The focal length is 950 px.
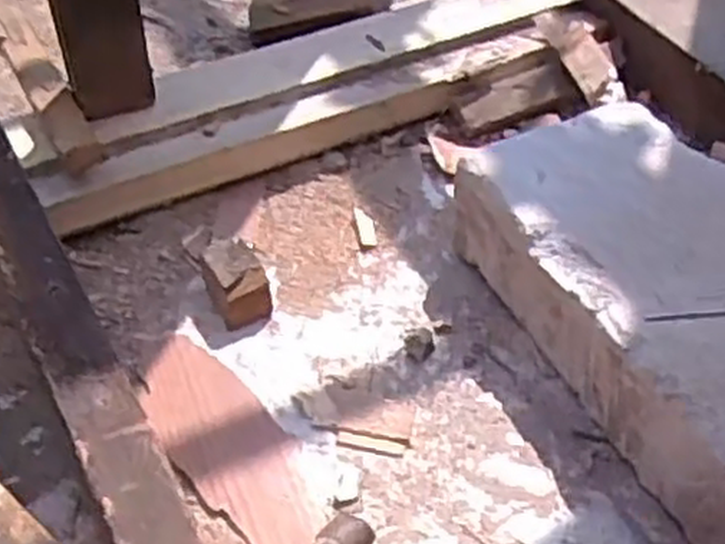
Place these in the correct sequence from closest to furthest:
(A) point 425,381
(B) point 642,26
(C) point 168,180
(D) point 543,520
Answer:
(D) point 543,520 < (A) point 425,381 < (C) point 168,180 < (B) point 642,26

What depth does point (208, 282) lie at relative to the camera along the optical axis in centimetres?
76.7

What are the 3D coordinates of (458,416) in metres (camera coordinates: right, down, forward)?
(0.073, 0.110, 0.714)

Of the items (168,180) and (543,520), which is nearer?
(543,520)

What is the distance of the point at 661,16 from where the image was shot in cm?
93.3

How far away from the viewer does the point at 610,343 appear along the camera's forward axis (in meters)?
0.645

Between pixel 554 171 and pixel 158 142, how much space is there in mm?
339

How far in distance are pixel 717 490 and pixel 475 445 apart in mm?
178

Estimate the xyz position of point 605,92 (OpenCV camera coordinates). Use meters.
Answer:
(0.234, -0.173, 0.924)

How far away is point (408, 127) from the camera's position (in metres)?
0.924

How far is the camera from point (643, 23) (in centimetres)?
93.7

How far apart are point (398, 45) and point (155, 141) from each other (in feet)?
0.832

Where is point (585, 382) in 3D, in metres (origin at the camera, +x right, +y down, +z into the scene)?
(0.165, 0.082, 0.695)

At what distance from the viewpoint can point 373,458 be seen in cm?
68.7

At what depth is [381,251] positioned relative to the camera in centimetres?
83.1

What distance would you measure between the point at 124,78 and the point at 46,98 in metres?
0.071

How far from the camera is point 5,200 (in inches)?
27.44

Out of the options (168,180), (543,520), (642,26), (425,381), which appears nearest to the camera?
(543,520)

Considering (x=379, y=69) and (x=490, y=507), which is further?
(x=379, y=69)

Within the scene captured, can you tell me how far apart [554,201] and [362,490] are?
0.859 ft

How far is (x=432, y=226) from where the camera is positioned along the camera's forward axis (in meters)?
0.850

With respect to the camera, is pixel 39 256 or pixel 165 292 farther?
pixel 165 292

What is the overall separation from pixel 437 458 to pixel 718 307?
0.226m
